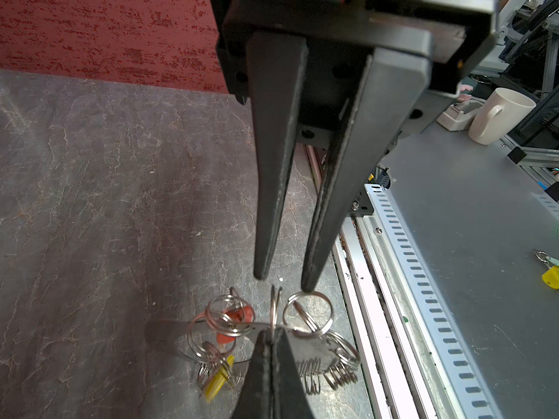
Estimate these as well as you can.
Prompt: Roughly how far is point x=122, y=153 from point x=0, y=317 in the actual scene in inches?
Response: 10 inches

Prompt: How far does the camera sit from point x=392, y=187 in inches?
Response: 18 inches

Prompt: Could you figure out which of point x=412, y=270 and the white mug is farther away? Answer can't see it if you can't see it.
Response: the white mug

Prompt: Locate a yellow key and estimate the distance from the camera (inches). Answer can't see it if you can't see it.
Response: x=219, y=380, 9 inches

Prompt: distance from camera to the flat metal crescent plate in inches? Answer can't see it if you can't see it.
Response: can't see it

